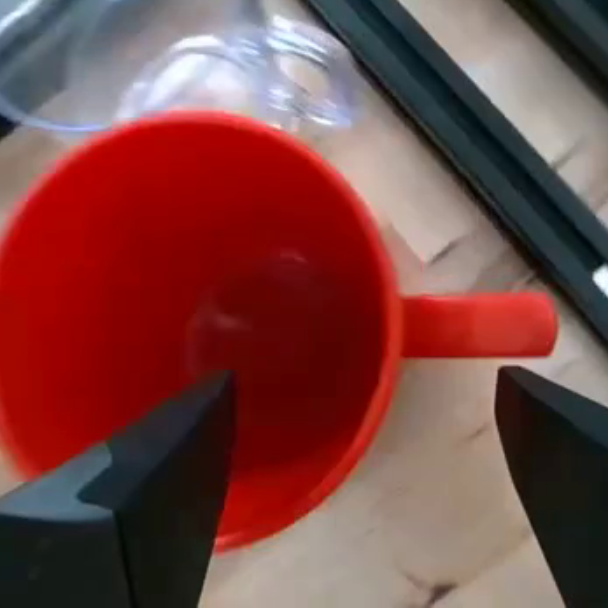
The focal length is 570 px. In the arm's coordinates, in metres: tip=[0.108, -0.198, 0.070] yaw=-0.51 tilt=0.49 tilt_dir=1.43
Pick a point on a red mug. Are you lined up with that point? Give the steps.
Red mug: at (216, 267)
Going straight down, the gripper lands at: (398, 372)
Error right in the image ~ -0.056 m
Error up in the image ~ 0.034 m
Image right, in the arm's axes = (cos(yaw), sin(yaw)) = (cos(-0.51), sin(-0.51)) = (0.873, -0.488)
Image up, in the arm's axes = (-sin(yaw), cos(yaw)) = (0.488, 0.873)
Move = error right * image right + error up * image up = -0.056 * (0.873, -0.488) + 0.034 * (0.488, 0.873) = (-0.032, 0.057) m
Target = tip + move = (0.108, -0.198) + (-0.032, 0.057) = (0.076, -0.141) m
Distance to move = sqrt((-0.032)**2 + 0.057**2) = 0.065 m
Lined up (within 0.02 m)? 0.065 >= 0.02, so no
